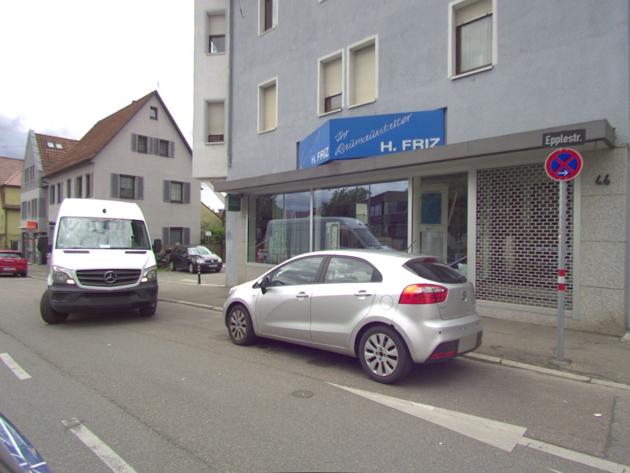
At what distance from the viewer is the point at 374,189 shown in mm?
14042

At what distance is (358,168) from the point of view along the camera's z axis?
856cm

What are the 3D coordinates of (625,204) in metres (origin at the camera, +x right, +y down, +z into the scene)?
(4.85, -0.48, 6.09)

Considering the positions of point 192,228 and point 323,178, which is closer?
point 323,178

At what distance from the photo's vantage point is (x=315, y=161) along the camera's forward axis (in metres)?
9.80

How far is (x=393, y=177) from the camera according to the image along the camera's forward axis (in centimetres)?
897

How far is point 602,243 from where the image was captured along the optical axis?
631cm

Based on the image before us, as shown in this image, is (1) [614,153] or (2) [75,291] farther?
(2) [75,291]

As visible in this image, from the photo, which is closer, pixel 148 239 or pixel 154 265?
pixel 154 265

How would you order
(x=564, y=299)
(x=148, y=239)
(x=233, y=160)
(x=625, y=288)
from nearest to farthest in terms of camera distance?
(x=625, y=288) < (x=564, y=299) < (x=148, y=239) < (x=233, y=160)

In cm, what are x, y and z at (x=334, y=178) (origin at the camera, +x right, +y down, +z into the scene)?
(48, -137, 952)

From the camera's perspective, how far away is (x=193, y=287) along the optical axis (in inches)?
570

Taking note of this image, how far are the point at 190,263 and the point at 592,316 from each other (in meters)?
18.9

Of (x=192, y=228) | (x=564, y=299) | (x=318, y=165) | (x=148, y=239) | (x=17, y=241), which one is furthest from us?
(x=17, y=241)

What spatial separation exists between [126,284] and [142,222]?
198 cm

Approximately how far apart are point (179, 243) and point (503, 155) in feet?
80.2

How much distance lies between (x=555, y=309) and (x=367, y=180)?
4.72m

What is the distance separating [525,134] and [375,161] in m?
2.88

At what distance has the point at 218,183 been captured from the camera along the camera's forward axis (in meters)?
15.1

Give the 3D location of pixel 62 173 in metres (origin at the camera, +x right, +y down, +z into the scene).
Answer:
(-17.69, -4.31, 27.62)

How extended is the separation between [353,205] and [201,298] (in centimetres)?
759

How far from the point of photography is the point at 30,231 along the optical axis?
110ft

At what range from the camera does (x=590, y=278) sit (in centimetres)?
786
